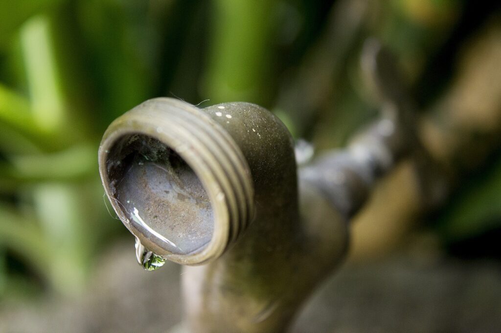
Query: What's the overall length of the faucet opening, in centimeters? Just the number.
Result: 2.2
